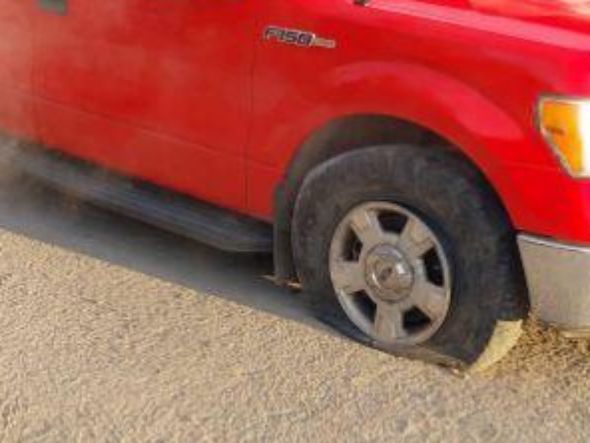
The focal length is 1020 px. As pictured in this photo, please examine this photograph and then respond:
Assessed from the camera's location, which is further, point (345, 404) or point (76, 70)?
point (76, 70)

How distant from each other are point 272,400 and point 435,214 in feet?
2.59

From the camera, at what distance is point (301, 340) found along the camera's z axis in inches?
146

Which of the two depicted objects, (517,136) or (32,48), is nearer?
(517,136)

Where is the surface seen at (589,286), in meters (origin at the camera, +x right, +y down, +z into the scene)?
(0.88, 0.19, 3.06)

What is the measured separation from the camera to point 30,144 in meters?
4.86

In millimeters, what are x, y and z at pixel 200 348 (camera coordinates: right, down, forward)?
(-332, 441, 3611)

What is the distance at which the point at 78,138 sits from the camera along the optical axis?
14.7 feet

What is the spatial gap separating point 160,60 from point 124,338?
1104 millimetres

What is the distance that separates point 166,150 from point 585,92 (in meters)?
1.80

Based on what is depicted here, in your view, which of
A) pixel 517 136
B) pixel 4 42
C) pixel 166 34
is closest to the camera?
pixel 517 136

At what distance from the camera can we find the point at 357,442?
120 inches

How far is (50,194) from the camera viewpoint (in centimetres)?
527

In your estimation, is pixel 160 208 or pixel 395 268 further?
pixel 160 208

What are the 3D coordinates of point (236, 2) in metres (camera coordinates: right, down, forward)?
(-0.22, -0.81, 3.71)

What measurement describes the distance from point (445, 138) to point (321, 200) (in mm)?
522

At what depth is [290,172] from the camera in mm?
3704

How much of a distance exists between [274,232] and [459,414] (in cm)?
102

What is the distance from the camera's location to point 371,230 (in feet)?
11.5

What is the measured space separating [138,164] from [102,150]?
24 centimetres

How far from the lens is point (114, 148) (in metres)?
4.33

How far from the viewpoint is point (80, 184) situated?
4440 millimetres

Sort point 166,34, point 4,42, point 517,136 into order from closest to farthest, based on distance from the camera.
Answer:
1. point 517,136
2. point 166,34
3. point 4,42
